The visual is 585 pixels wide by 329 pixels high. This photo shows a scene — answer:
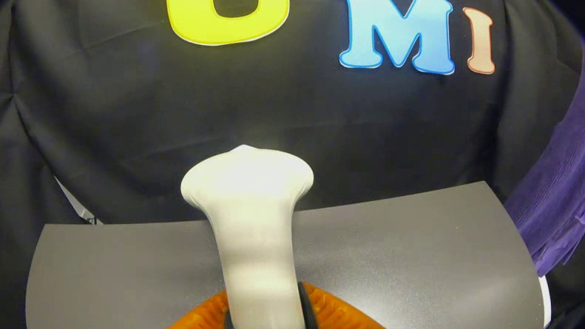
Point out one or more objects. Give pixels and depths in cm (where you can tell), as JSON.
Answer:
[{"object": "grey bench", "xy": [421, 259], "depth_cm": 18.4}, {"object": "clothes", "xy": [569, 155]}, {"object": "black cloth wall", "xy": [126, 104], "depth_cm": 46.8}, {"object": "garment steamer", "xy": [257, 259]}]

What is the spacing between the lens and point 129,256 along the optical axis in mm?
172

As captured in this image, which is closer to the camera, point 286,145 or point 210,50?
point 210,50

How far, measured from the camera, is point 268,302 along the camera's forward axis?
0.09 metres

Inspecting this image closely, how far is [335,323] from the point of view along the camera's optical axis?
0.09 meters

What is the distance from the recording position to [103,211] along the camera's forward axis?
0.59m

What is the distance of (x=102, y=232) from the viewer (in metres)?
0.19

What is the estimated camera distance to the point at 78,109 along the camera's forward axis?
40.6 centimetres

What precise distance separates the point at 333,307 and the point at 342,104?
607mm

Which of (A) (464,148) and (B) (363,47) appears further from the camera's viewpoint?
(A) (464,148)

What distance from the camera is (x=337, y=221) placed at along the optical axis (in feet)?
0.72

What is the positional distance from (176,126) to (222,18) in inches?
12.87

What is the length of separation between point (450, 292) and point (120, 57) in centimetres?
71.8

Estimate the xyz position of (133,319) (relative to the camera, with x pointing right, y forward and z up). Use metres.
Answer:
(-0.129, 0.126, -0.143)

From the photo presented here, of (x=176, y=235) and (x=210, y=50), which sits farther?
(x=210, y=50)

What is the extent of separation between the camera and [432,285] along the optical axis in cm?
16.1

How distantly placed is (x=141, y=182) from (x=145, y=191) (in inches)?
1.61

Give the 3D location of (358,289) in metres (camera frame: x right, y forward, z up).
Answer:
(0.055, 0.165, -0.112)
